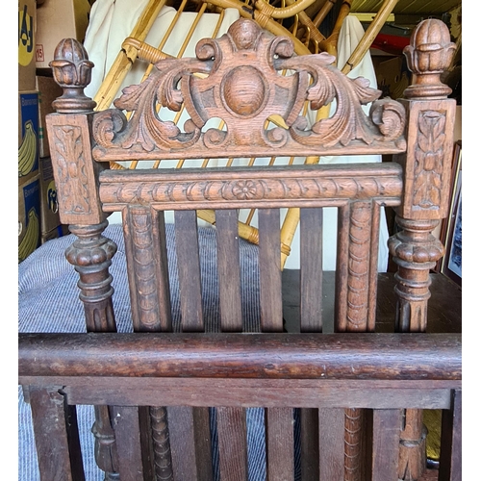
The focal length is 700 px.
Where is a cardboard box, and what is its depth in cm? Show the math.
Location: (28, 136)
Endpoints: (24, 183), (29, 91)
Apparent span = sqrt((29 - 24)^2 + (183 - 91)^2) = 92 px
Actual span ≈ 24.0 cm
Distance = focal length * actual span / apparent span = 700 * 24.0 / 92 = 182.6 cm
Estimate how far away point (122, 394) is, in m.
1.021
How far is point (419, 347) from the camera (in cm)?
97.8
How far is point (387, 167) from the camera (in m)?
0.991
